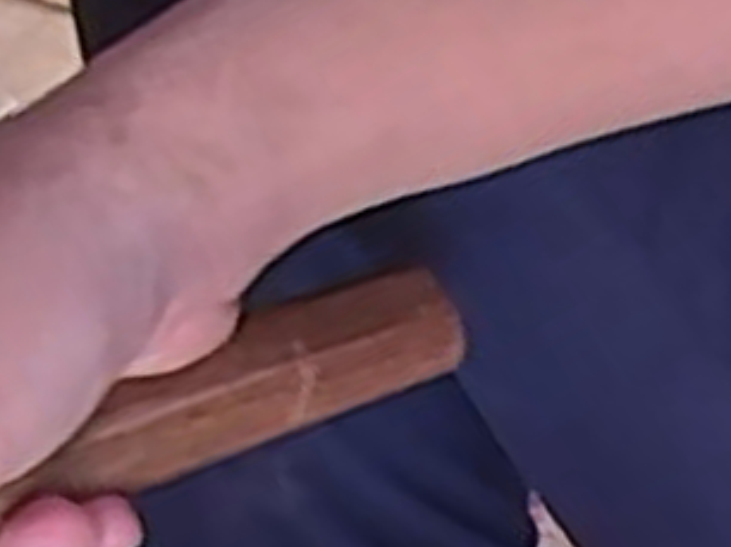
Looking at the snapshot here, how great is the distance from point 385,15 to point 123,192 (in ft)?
0.186

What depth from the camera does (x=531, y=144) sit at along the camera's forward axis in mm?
337

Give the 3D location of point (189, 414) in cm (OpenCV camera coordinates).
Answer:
(-3.2, 2.6, 32.4)

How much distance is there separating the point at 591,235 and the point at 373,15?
0.269ft

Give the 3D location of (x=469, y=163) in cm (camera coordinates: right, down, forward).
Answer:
(1.9, -2.1, 33.4)

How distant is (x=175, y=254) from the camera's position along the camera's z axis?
0.981 feet

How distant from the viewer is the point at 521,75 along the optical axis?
12.60 inches

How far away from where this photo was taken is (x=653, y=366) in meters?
0.367

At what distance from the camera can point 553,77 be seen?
1.060 ft

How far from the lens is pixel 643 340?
0.366 m

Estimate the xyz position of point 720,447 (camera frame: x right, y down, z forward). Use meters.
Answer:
(0.070, 0.034, 0.359)

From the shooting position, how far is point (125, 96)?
0.293 m

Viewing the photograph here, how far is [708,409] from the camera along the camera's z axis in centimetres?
35.9

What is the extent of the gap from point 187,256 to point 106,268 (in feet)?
0.070

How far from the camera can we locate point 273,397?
1.091 feet
